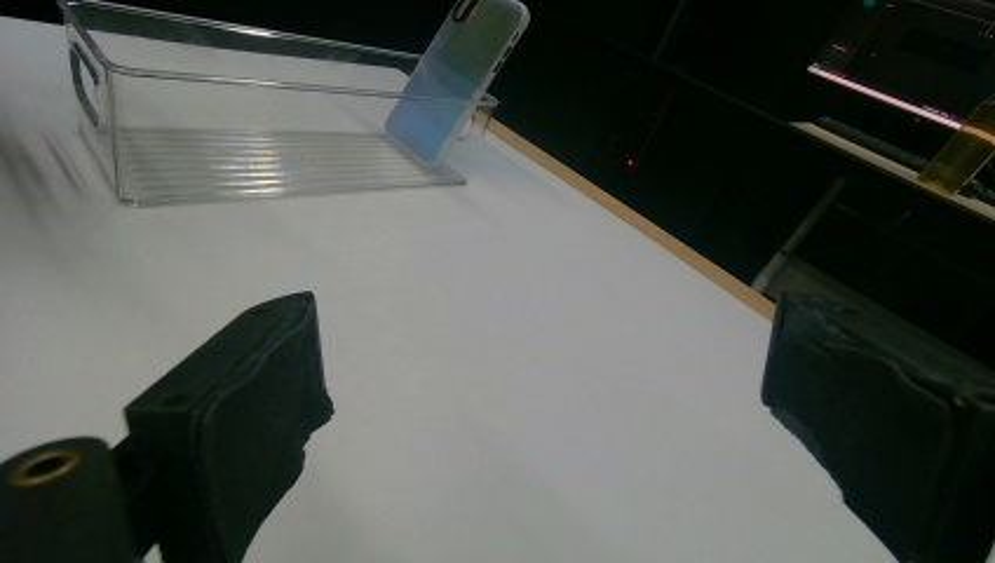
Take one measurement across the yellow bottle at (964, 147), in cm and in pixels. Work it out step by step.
Physical span ≈ 7.5 cm
Edge pixels: (952, 136), (983, 164)
Apparent span = √((983 - 952)² + (164 - 136)²) = 42 px
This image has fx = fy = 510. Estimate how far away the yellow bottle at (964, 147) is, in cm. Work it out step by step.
Distance from the camera = focal length × physical span / apparent span = 510 × 7.5 / 42 = 91.1 cm
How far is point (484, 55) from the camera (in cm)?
40.3
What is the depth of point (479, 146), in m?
0.528
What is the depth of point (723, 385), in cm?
32.0
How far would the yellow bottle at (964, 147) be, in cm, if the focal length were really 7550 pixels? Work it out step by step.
Distance from the camera = focal length × physical span / apparent span = 7550 × 7.5 / 42 = 1348.2 cm
